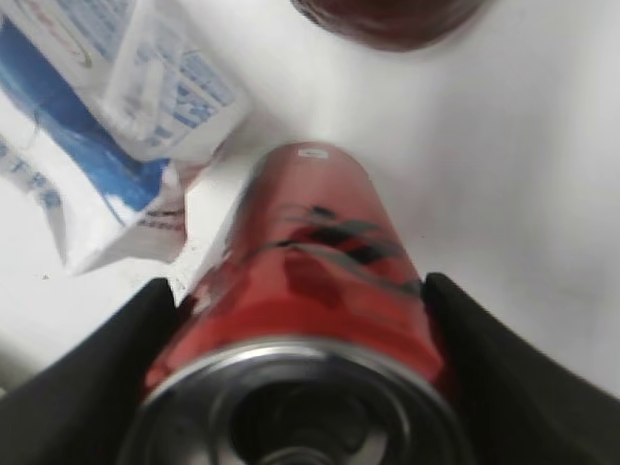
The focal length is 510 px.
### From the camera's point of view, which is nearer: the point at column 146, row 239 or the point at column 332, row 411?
point at column 332, row 411

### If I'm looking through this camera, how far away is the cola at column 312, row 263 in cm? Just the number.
9.2

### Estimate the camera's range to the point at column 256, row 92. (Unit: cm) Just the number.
19.3

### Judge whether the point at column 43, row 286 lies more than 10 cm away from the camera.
yes

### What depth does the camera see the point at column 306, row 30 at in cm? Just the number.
18.5

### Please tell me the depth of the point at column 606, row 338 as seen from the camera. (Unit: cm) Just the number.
22.6

